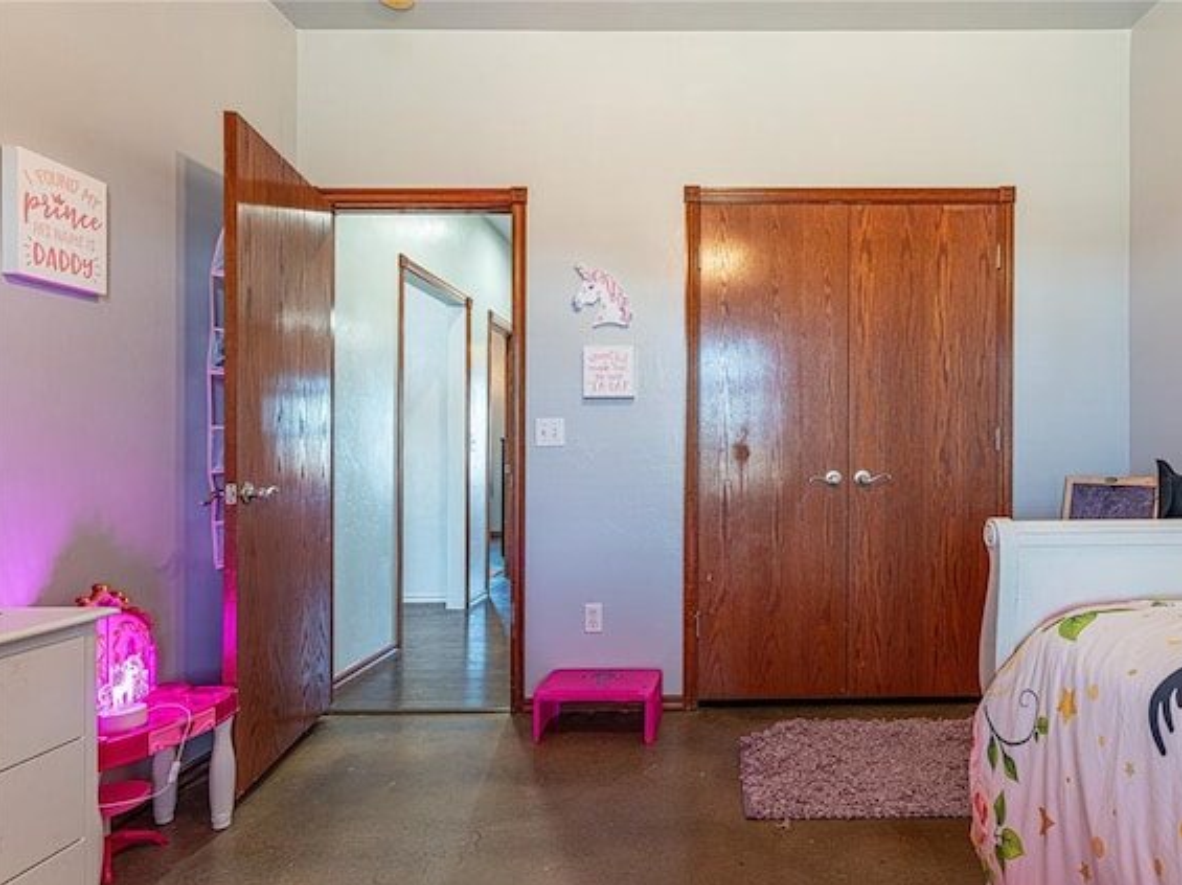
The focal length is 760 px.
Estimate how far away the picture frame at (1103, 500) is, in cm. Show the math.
Endpoints: (1062, 499), (1158, 499)
Real size ~ 33.4 cm
Apparent size = 1158 - 1062 = 96 px
Distance from the camera = focal length * real size / apparent size = 760 * 33.4 / 96 = 264.4 cm
